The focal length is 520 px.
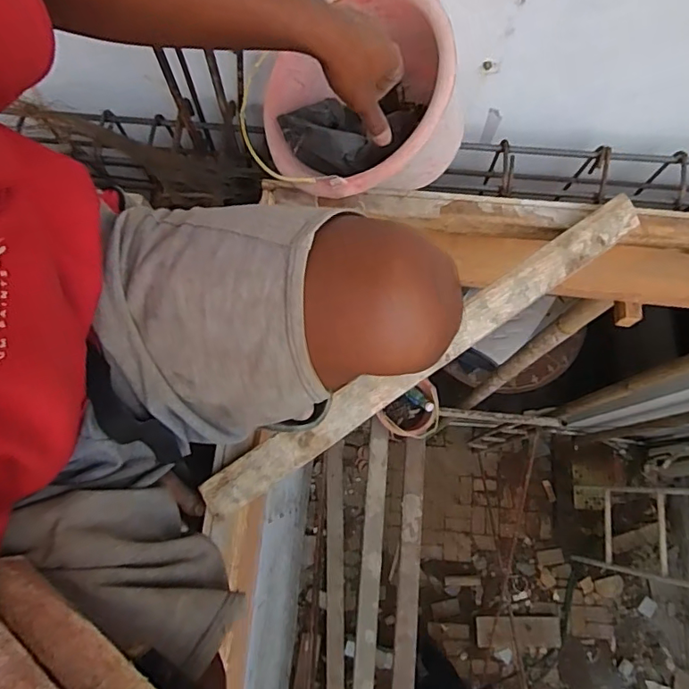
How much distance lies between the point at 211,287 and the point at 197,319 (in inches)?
1.36

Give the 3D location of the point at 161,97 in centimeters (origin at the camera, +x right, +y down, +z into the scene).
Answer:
(-32.2, -43.4, 90.5)

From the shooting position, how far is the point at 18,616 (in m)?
0.360

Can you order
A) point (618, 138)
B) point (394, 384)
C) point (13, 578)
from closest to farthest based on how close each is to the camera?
point (13, 578) → point (394, 384) → point (618, 138)

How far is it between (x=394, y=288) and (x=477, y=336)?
45.9 centimetres

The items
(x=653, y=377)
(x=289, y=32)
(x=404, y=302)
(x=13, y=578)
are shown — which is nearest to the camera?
(x=404, y=302)

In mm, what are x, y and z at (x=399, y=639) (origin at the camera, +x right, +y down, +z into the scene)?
(227, 1222, 2133)

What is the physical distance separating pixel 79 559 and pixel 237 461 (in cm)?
28.6

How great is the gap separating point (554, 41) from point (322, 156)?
0.390 meters

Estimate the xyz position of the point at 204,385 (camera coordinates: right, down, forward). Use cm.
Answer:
(-12.4, 3.6, 45.6)

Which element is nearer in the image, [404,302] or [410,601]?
[404,302]

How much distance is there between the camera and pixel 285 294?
1.146ft

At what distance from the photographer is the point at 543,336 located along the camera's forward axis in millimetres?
1605

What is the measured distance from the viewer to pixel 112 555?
440 millimetres

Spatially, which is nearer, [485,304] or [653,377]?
[485,304]

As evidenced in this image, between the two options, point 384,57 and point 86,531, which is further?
point 384,57

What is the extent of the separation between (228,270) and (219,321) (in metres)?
0.042

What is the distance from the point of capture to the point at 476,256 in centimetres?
101.4

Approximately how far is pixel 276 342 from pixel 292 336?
1.6 cm

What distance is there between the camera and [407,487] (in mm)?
2362

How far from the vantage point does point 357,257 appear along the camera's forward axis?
1.104 ft

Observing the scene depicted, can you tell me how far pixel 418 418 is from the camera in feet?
7.586

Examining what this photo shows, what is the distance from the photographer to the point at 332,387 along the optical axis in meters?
0.391
